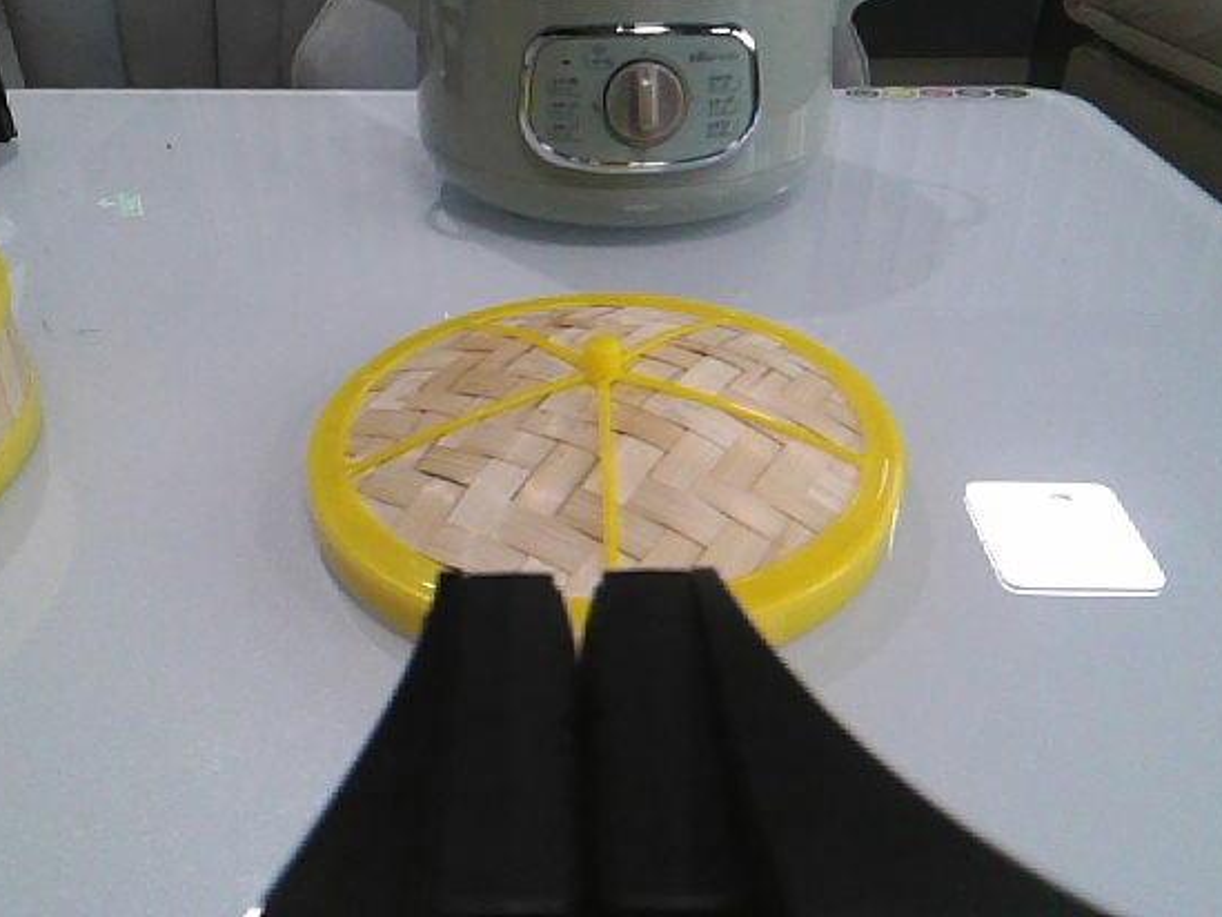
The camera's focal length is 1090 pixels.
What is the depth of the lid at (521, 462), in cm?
39.4
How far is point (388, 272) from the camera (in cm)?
58.1
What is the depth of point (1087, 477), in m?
0.419
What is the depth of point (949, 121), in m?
0.796
